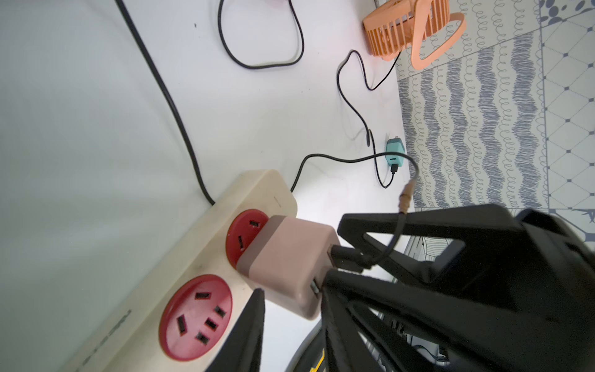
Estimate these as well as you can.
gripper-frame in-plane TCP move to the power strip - left: 7.3cm, down: 1.1cm
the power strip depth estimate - 8.7cm
